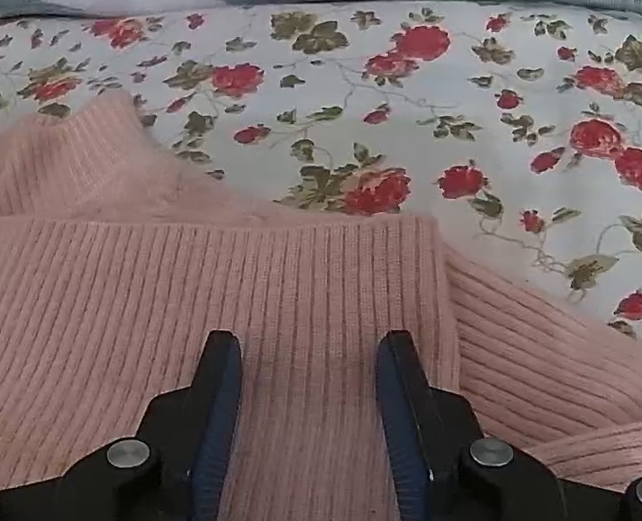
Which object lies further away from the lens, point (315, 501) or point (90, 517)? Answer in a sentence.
In terms of distance to the camera, between point (315, 501) and point (90, 517) the larger belongs to point (315, 501).

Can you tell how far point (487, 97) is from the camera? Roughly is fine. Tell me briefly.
In camera coordinates, point (487, 97) has a depth of 182 mm.

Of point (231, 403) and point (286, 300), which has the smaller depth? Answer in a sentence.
Of point (231, 403) and point (286, 300), nearest the camera position is point (231, 403).

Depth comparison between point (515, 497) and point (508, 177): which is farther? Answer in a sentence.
Comparing point (515, 497) with point (508, 177), the object at greater depth is point (508, 177).

